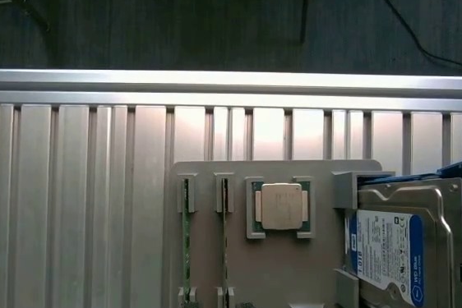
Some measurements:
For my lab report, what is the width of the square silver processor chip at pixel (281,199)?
3.8cm
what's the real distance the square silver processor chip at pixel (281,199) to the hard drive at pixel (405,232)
11.0cm
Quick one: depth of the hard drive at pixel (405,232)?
21.4cm
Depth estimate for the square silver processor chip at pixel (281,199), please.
30.3cm
